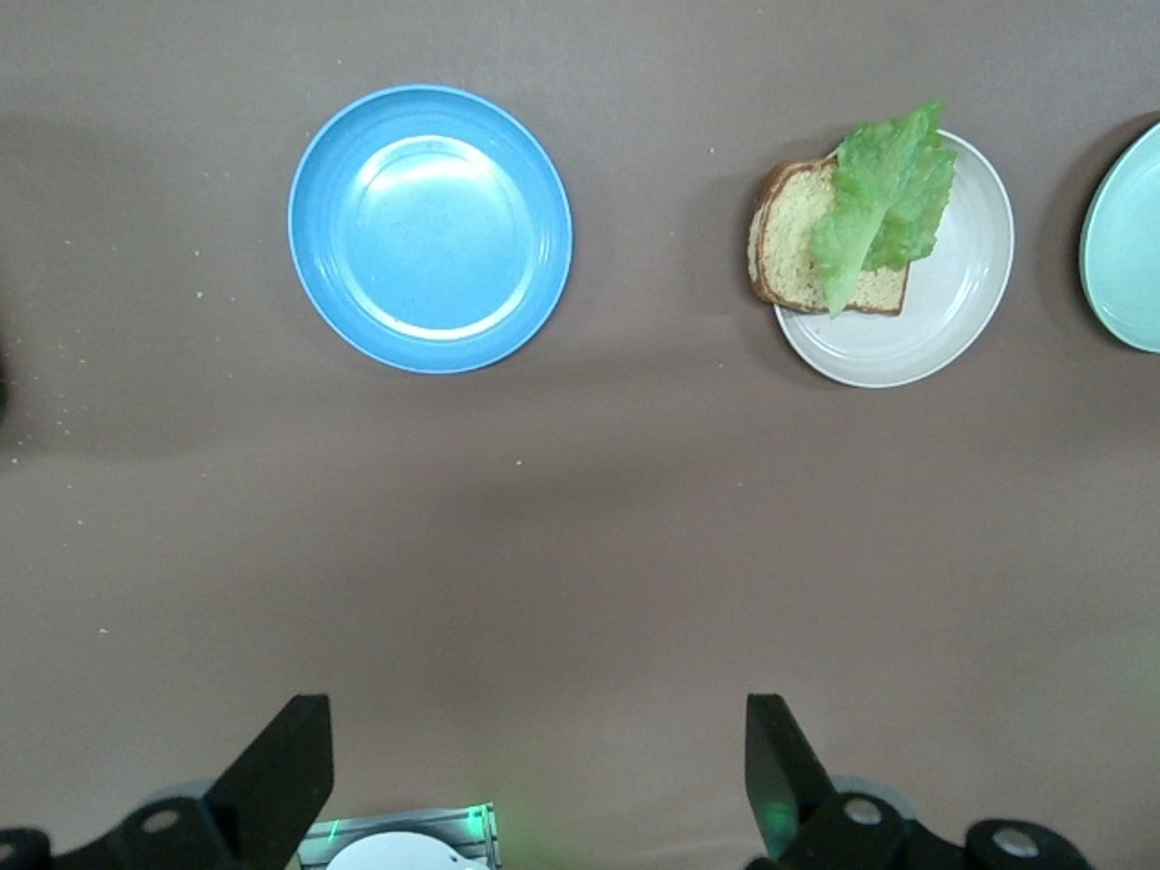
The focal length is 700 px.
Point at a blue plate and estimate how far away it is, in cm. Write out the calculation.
Position in the image: (430, 227)
Endpoints: (324, 124), (535, 334)
Size in the image = sqrt((535 - 324)^2 + (334 - 124)^2) = 298 px
Real size: about 20.1 cm
Distance = focal length * real size / size in the image = 700 * 20.1 / 298 = 47.2 cm
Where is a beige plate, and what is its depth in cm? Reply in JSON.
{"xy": [947, 325], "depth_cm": 57.5}
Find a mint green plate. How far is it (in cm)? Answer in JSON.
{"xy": [1135, 234], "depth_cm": 57.2}
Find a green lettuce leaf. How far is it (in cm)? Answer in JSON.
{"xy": [883, 198], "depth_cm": 48.6}
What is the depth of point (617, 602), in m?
0.637
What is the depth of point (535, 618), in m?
0.633
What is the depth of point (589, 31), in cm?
49.1
